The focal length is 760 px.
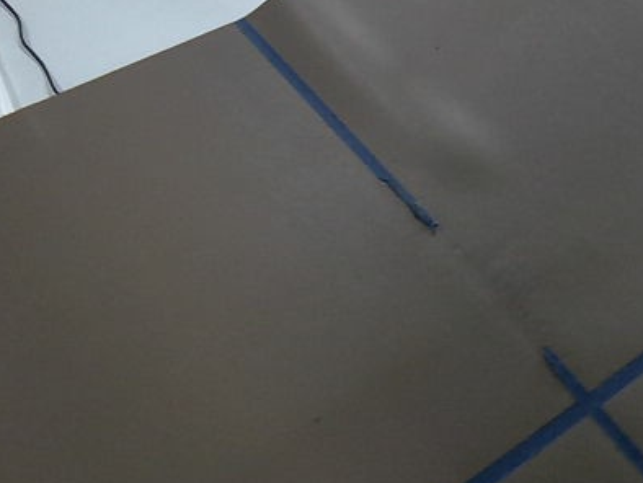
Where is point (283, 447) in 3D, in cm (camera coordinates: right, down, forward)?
(-2.2, 11.7, 43.0)

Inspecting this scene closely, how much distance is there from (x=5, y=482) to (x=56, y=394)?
5.5cm

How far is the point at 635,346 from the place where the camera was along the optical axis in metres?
0.49

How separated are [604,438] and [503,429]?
0.195 feet

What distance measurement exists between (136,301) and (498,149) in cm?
28.4

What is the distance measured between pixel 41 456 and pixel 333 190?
25.6 centimetres

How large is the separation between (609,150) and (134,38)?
45.1cm

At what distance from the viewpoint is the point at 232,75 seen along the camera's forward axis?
58.2 cm

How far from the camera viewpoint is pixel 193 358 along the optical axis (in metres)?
0.45

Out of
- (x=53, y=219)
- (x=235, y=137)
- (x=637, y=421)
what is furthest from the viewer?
(x=235, y=137)

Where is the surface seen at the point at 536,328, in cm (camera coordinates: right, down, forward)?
(13.5, 5.5, 48.8)

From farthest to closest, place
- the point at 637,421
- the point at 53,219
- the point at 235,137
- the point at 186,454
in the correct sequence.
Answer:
1. the point at 235,137
2. the point at 53,219
3. the point at 637,421
4. the point at 186,454

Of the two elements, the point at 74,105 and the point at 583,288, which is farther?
the point at 74,105

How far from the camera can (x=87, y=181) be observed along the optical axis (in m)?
0.52

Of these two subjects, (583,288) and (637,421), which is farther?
(583,288)

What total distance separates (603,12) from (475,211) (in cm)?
25.1

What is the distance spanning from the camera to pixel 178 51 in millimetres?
590

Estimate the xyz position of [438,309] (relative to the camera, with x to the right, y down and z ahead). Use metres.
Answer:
(0.074, 0.043, 0.489)

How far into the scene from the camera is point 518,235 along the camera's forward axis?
526 millimetres

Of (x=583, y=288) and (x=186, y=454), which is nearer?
(x=186, y=454)

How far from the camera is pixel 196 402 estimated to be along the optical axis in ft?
1.44

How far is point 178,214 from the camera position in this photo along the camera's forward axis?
1.670 feet

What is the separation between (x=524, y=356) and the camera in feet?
1.56
